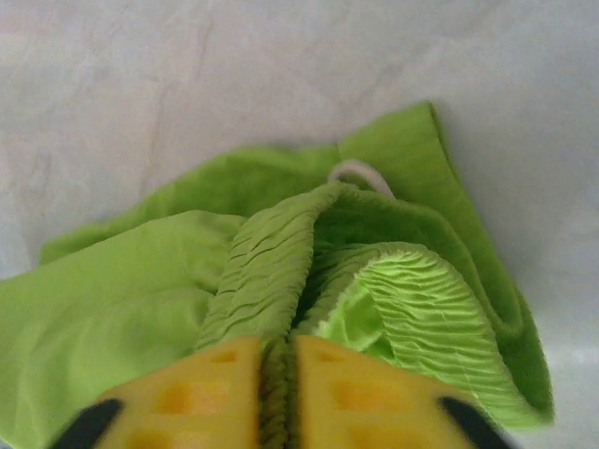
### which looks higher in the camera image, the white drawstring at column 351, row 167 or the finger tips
In the camera image, the white drawstring at column 351, row 167 appears higher than the finger tips.

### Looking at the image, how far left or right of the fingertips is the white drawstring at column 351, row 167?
0.040 m right.

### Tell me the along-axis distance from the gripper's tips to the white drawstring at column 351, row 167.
Around 0.130 m to go.

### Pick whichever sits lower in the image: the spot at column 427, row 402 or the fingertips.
The spot at column 427, row 402 is lower in the image.

